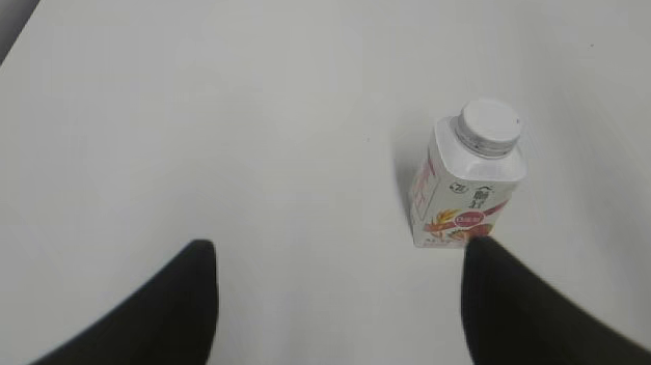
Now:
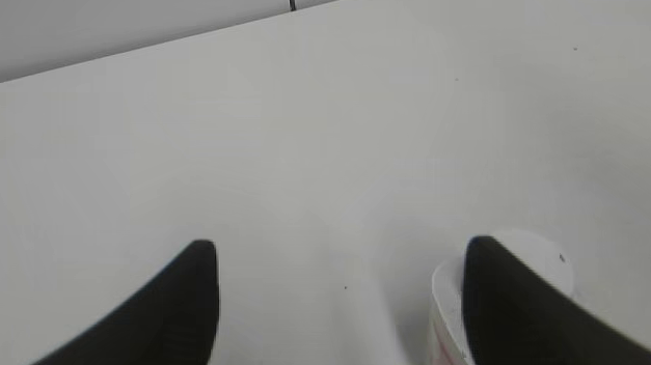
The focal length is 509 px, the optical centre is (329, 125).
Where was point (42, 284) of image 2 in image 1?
[160, 73]
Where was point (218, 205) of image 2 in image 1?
[291, 64]
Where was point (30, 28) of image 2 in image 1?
out of view
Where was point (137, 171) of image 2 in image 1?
[237, 24]
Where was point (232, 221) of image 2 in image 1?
[299, 77]
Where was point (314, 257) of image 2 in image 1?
[351, 116]
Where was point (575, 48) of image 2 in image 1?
[593, 44]
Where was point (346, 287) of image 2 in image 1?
[368, 139]
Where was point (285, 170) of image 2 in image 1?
[345, 57]
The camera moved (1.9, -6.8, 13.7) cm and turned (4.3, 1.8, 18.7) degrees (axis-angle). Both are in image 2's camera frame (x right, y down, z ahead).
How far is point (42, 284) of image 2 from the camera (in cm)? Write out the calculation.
In image 1: (160, 73)
Lens distortion: small
With the camera's turn undone = (160, 73) rotated by (-4.3, -1.8, -18.7) degrees = (141, 170)
Parallax in y = 170 - 284 = -114 px
Pixels from centre = 170 - 125 = 45 px
Depth = (focal length * move down - pixels from centre * move ahead) / parallax = (509 * (-6.8) - 45 * 13.7) / (-114) = (-3461.2 - 616.5) / (-114) = -4077.7 / (-114) = 35.8 cm
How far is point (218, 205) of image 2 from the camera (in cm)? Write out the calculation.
In image 1: (291, 64)
Lens distortion: small
With the camera's turn undone = (291, 64) rotated by (-4.3, -1.8, -18.7) degrees = (264, 120)
Parallax in y = 120 - 205 = -85 px
Pixels from centre = 120 - 125 = -5 px
Depth = (focal length * move down - pixels from centre * move ahead) / parallax = (509 * (-6.8) - (-5) * 13.7) / (-85) = (-3461.2 - (-68.5)) / (-85) = -3392.7 / (-85) = 39.9 cm
